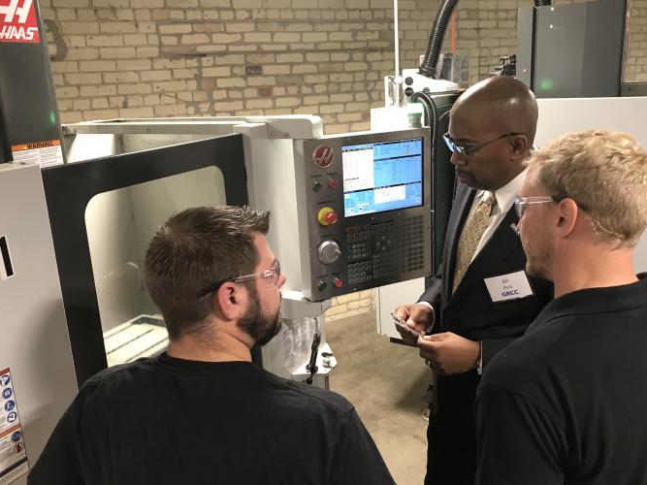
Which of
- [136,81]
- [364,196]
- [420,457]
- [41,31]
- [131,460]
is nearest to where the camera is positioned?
[131,460]

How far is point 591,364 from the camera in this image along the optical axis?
820 millimetres

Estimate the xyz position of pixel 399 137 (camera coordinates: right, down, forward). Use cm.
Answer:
(21, -29, 151)

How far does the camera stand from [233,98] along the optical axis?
353cm

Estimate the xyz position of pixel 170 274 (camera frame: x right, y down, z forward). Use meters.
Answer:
(-0.24, 0.05, 0.88)

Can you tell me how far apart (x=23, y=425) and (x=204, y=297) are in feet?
1.26

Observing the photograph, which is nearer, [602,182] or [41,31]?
[602,182]

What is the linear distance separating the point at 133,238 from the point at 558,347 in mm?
1289

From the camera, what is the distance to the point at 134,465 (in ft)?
2.68

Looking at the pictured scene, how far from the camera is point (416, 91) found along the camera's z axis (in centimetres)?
266

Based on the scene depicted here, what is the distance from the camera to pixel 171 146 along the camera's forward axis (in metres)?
1.20

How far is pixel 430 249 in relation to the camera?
1.64 meters

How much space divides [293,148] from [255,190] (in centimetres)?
16

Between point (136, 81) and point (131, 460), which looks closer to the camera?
point (131, 460)

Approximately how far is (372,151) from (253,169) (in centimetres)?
32

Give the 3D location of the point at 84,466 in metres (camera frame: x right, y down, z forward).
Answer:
(-0.37, 0.35, 0.86)

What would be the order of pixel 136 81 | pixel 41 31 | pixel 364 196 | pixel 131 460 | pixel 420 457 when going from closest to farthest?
1. pixel 131 460
2. pixel 41 31
3. pixel 364 196
4. pixel 420 457
5. pixel 136 81

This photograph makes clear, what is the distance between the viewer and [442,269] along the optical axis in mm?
1713

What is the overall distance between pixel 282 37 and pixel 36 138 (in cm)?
266

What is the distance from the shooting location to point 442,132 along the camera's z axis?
8.66ft

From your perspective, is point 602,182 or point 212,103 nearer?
point 602,182

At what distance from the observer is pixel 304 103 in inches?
148

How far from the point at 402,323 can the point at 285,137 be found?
2.20ft
